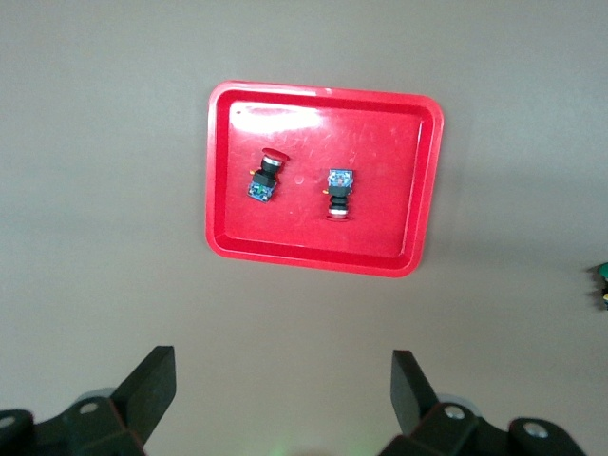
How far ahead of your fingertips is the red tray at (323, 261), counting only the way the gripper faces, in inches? 16.1 inches
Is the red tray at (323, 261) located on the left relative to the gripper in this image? no
